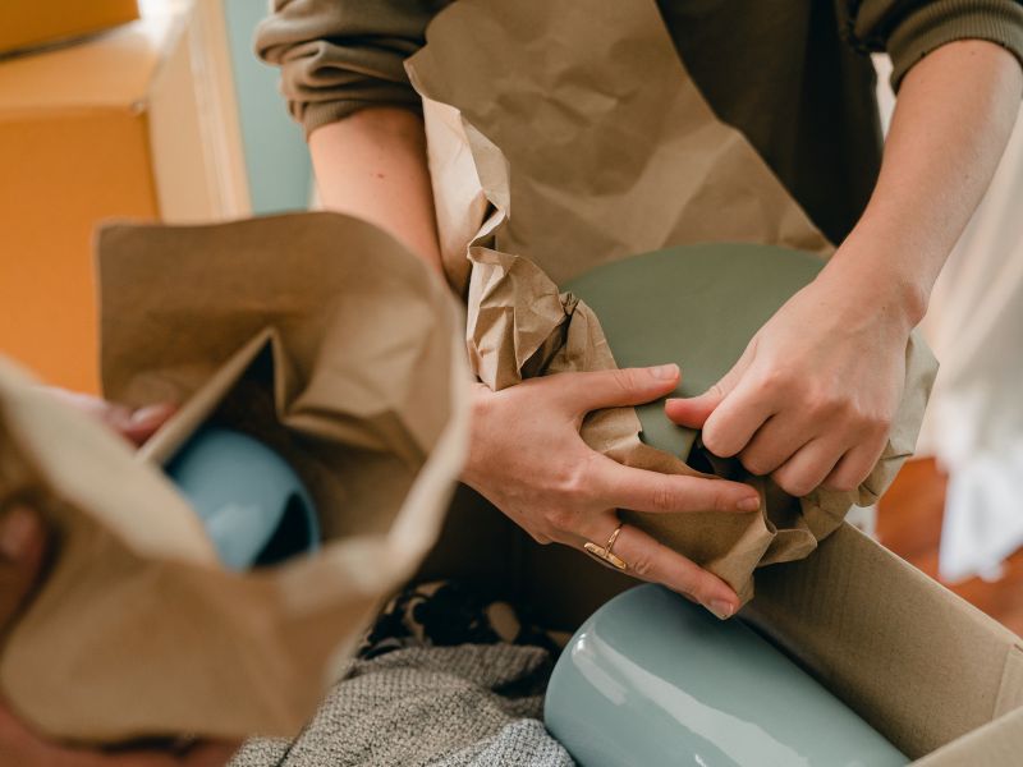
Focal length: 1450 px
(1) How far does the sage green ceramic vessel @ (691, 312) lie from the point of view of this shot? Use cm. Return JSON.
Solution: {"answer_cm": 90.3}
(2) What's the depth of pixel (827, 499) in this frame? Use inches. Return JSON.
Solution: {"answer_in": 33.8}
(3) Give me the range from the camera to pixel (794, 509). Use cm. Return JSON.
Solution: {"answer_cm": 86.6}
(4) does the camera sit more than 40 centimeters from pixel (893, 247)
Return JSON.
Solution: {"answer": true}
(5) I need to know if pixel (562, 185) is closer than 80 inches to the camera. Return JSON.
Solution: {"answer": true}
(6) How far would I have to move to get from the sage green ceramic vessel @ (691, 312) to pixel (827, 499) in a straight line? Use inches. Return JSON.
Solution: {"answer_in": 5.6}
